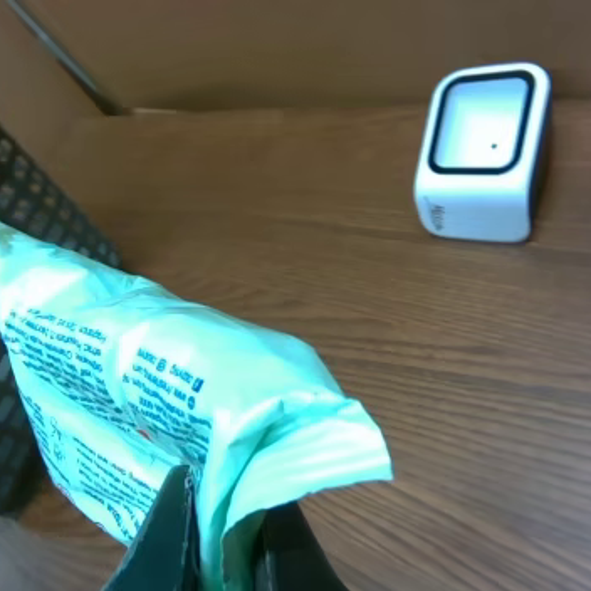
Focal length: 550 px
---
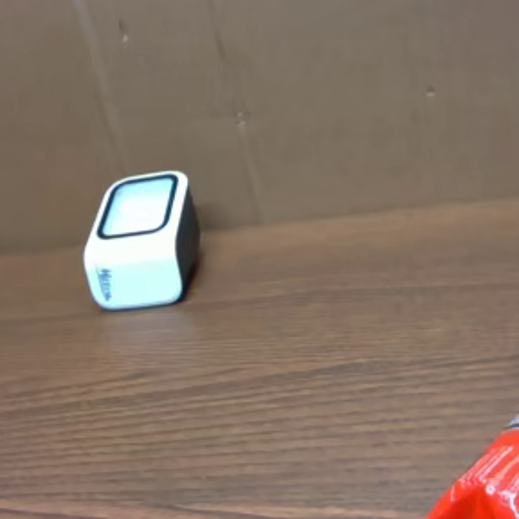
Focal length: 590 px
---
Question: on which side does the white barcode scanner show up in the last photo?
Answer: left

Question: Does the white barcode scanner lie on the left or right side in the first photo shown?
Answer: right

